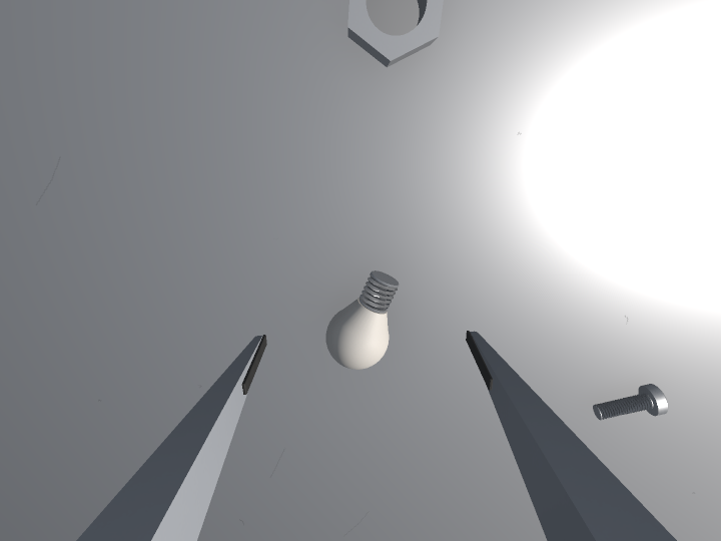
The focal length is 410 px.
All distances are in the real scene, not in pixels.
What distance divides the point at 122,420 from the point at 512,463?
214 mm

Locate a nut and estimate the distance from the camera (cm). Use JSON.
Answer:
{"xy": [390, 44], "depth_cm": 14.4}

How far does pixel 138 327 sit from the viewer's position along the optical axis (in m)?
0.20

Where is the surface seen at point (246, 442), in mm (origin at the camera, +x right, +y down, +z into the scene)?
(-62, 93, 221)

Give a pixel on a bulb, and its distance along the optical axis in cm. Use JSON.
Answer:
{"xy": [363, 325], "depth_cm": 17.2}

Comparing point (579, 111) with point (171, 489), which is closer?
point (171, 489)

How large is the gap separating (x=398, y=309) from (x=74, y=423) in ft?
0.59

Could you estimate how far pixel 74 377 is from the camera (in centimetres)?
20.5

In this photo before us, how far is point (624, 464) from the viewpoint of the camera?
232mm

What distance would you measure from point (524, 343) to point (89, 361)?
21.7 cm

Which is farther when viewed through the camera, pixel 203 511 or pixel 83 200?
pixel 83 200

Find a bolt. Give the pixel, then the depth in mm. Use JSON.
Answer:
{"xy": [635, 403], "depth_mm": 206}

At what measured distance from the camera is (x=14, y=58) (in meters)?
0.16

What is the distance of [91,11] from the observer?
153 mm

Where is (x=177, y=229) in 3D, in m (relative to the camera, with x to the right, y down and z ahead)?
(-0.081, -0.018, 0.181)

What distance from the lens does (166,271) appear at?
188 millimetres

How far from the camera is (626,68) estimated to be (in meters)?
0.16

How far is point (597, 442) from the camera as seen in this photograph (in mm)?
226

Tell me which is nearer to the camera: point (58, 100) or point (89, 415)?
point (58, 100)

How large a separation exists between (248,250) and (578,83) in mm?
156
